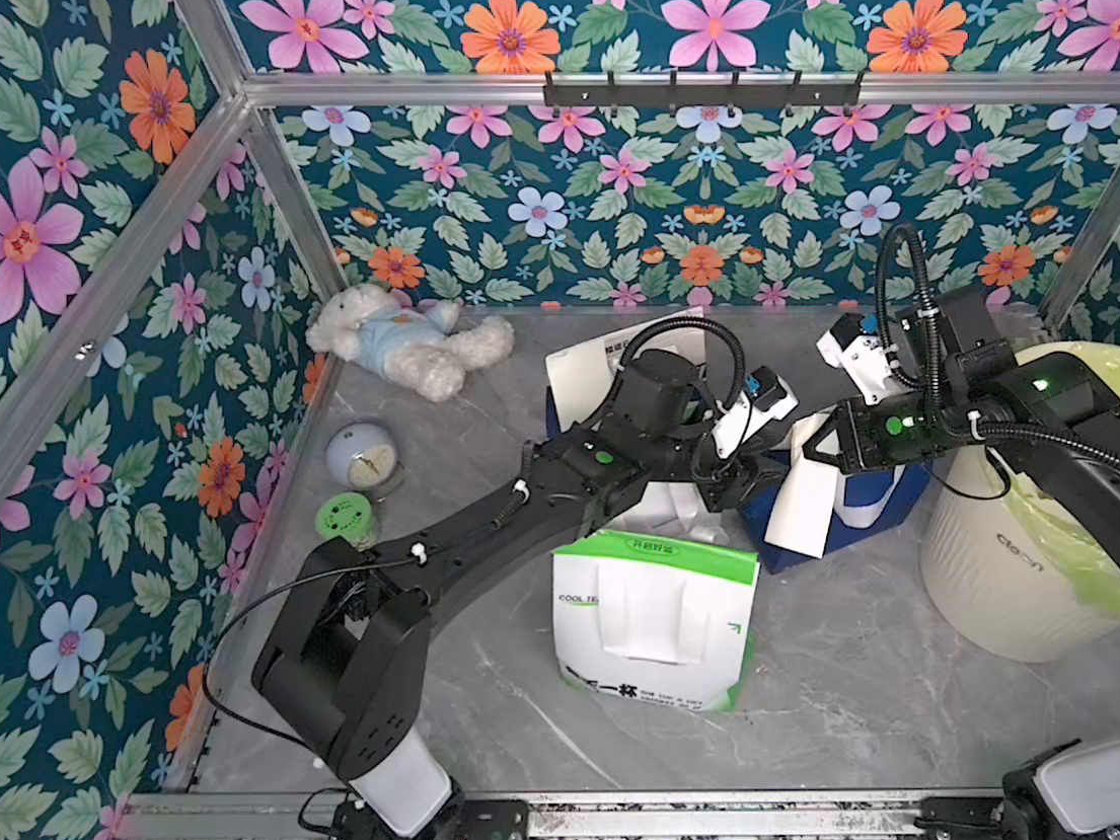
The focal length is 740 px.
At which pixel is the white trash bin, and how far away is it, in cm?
(988, 558), 71.0 cm
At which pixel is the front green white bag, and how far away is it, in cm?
(656, 603), 72.4 cm
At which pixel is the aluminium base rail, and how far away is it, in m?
(234, 839), 0.770 m
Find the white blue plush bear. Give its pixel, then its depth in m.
(421, 350), 1.041 m
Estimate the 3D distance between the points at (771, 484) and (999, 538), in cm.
22.5
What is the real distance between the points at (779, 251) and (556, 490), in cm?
71.4
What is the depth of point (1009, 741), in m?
0.82
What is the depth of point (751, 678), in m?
0.86
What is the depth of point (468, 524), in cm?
52.4
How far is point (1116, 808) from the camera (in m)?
0.57
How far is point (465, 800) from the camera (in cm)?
68.2
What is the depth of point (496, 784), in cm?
79.1
